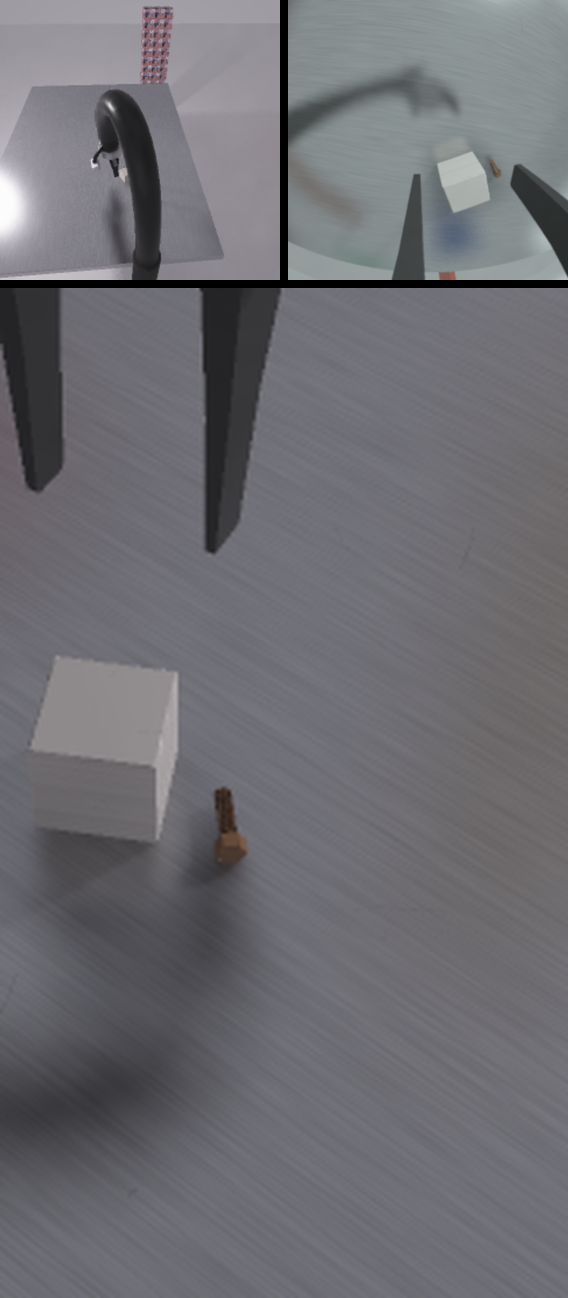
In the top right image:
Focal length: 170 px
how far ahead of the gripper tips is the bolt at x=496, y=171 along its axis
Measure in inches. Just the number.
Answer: 2.9
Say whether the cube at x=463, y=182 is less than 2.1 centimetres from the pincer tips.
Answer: no
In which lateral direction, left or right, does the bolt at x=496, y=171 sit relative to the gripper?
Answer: right
